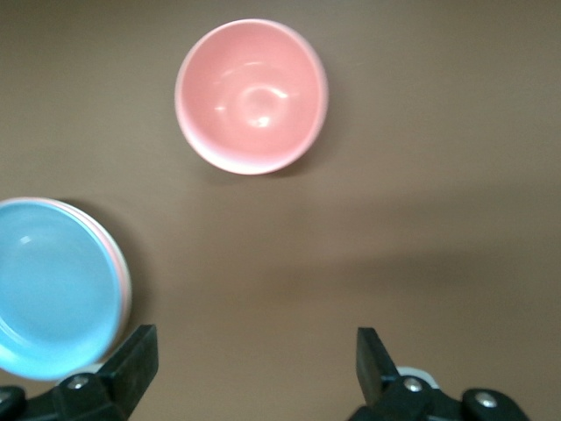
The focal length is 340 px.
Q1. What distance separates the point at (485, 291) from the camera, in mm? Tell me briefly.
A1. It's 354 mm away.

Q2. Which is closer to the camera if you compare the point at (190, 346) and the point at (429, 42)? Tell me briefly.
A2. Should be the point at (429, 42).

Q3. Tell me the distance between the point at (190, 346) and the point at (414, 262). [mm] Tell me briefly.
A3. Approximately 273 mm.

Q4. Estimate the real-world distance between the point at (429, 42) and the point at (200, 324). [mm] Tell me briefly.
A4. Just about 391 mm.

Q5. Guess how far the point at (204, 55) is from the lens. [mm] Tell me briefly.
A5. 314 mm or so.

